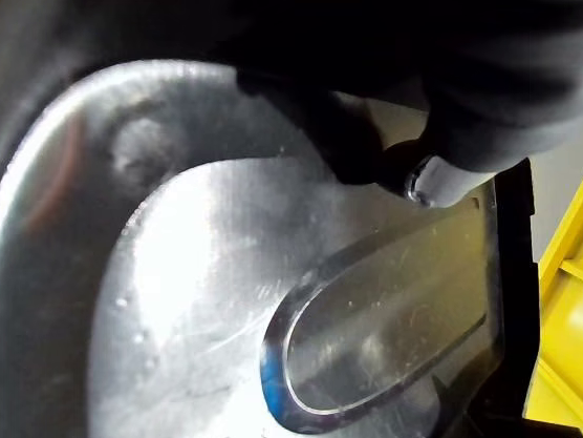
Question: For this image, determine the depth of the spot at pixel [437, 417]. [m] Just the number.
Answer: 0.139

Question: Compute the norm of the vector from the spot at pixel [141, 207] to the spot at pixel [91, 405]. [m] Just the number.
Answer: 0.039

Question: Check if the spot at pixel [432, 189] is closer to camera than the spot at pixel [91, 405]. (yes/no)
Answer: no

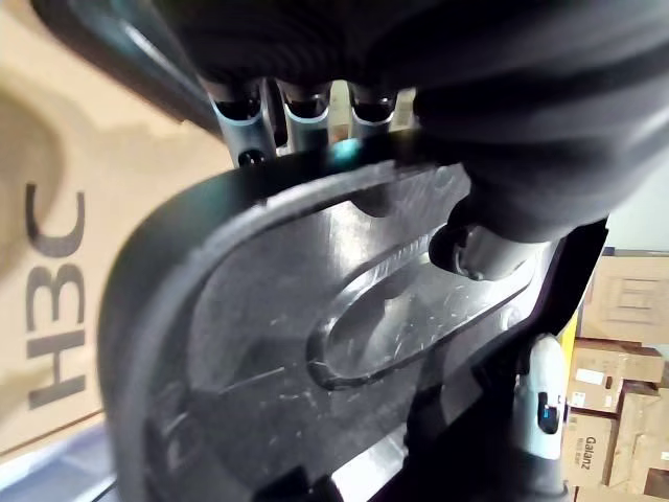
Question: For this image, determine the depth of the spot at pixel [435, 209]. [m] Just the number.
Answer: 0.123

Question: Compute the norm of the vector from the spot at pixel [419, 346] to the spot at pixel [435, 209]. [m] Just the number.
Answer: 0.062

